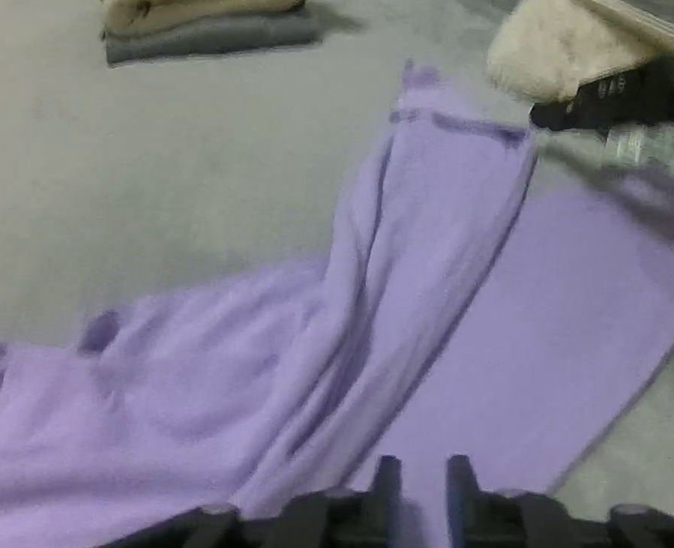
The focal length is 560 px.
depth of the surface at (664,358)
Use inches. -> 9.0 inches
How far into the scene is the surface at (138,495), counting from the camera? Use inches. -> 6.4 inches
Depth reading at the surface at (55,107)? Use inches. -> 14.6 inches
